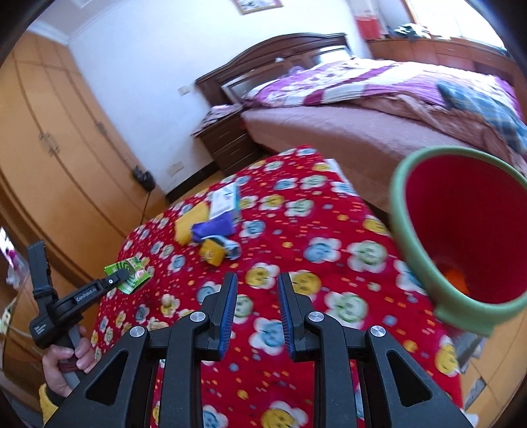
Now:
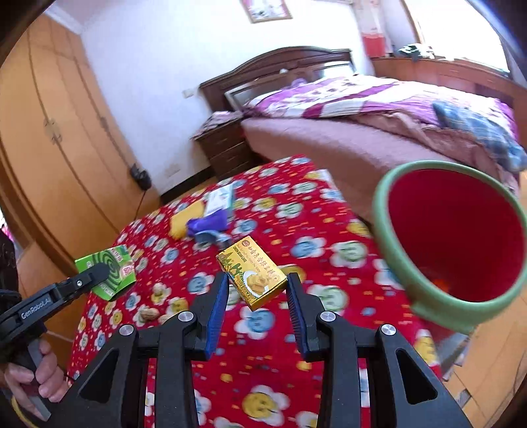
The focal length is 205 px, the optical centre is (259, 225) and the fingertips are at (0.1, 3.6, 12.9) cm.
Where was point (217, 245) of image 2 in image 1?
[225, 252]
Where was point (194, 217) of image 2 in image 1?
[198, 221]
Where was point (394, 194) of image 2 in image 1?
[411, 183]
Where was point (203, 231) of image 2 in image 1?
[209, 236]
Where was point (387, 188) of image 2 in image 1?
[404, 178]
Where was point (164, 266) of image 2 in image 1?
[172, 275]
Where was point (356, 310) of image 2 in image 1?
[376, 319]
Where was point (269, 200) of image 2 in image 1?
[277, 197]
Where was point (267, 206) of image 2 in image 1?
[275, 204]
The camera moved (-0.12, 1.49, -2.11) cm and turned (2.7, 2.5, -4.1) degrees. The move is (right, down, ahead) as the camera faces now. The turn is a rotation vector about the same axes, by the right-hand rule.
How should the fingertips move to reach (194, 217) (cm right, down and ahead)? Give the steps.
Match in image 1: (198, 221)
Lens distortion: small
Corrected for the turn = (198, 221) rotated by (-2.7, -2.5, 4.1) degrees = (188, 226)
Disparity in y = 226 - 217 = 9 px, too small to triangulate
Depth ~ 36.2 cm
Right of the camera ~ -11.9 cm
Down from the camera ~ -1.4 cm
Offset = (right, down, depth) - fingertips = (-11.9, -1.4, 36.2) - (0.1, 3.6, 12.9) = (-12.0, -5.0, 23.3) cm
If I closed now, would that point be between the fingertips? no
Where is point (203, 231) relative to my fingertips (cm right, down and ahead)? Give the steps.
Match in image 1: (209, 236)
Lens distortion: small
Corrected for the turn = (209, 236) rotated by (-2.7, -2.5, 4.1) degrees = (198, 242)
Disparity in y = 242 - 231 = 11 px
Pixels from centre = 242 - 225 = 17 px
Depth = (focal length * move down - pixels from centre * move ahead) / disparity = (205 * 1.49 - 17 * (-2.11)) / 11 = (305.45 - (-35.87)) / 11 = 341.32 / 11 = 31.0 cm
Right of the camera ~ -8.6 cm
Down from the camera ~ 1.1 cm
Offset = (right, down, depth) - fingertips = (-8.6, 1.1, 31.0) - (0.1, 3.6, 12.9) = (-8.7, -2.5, 18.1) cm
If I closed now, would that point be between the fingertips? no
